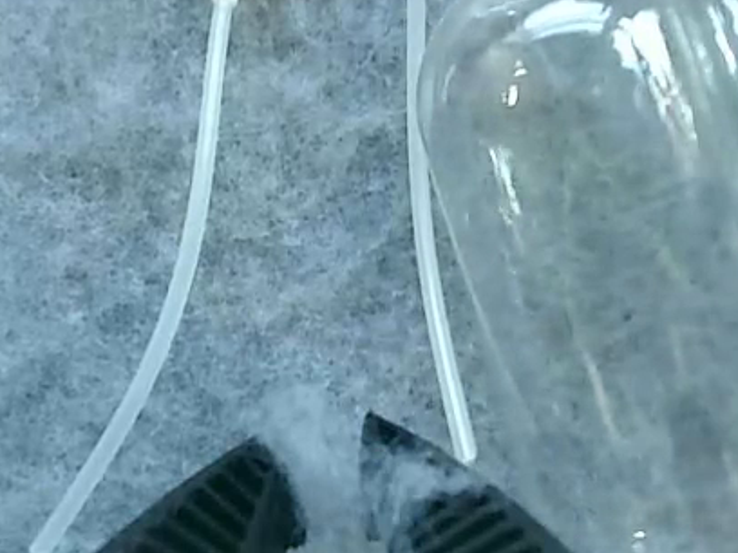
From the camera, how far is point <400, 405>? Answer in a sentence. Along the camera's viewing axis, point <400, 405> is 132 millimeters out.
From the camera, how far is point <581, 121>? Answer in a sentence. Along the camera's viewing axis, point <581, 121> is 134 millimeters out.
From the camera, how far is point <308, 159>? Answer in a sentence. Along the camera's viewing axis, point <308, 159> is 138 millimeters out.
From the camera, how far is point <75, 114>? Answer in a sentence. Along the camera's viewing axis, point <75, 114> is 139 millimeters out.
